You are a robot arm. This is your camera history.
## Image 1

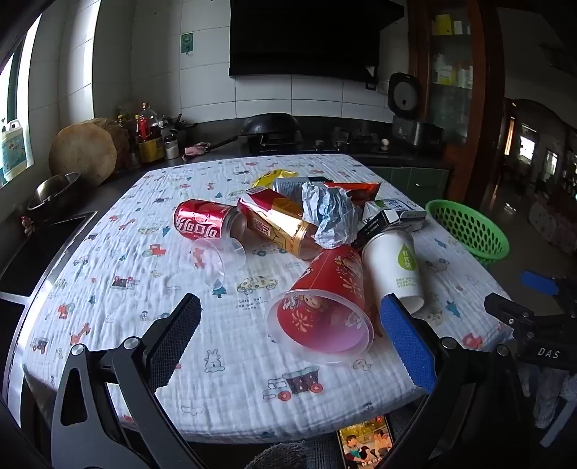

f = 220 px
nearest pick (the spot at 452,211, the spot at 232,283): spot at 232,283
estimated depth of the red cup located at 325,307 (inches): 9.4
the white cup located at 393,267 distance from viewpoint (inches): 8.5
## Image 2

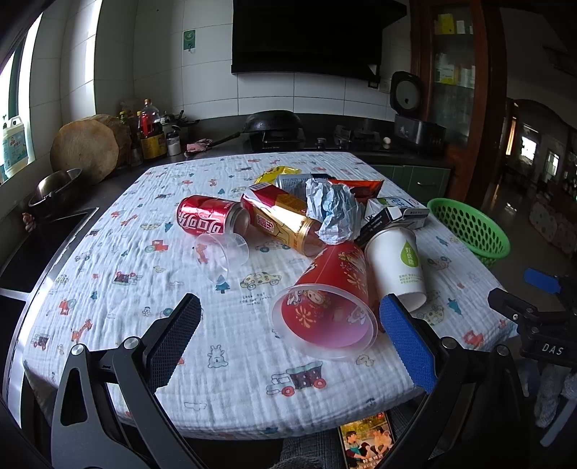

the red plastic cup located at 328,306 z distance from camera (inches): 9.4
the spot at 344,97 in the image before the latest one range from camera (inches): 47.1
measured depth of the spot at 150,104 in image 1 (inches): 37.8
